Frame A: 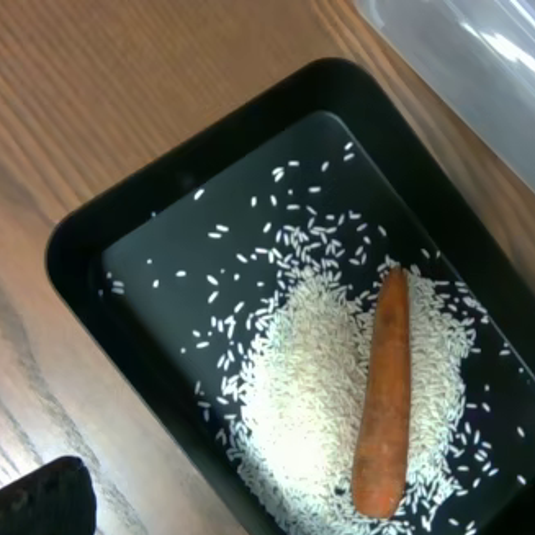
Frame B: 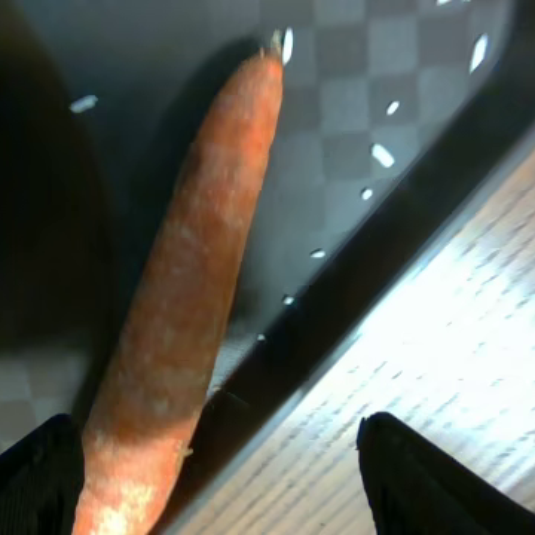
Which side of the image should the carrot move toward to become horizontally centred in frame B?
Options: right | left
right
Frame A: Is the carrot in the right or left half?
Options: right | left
right
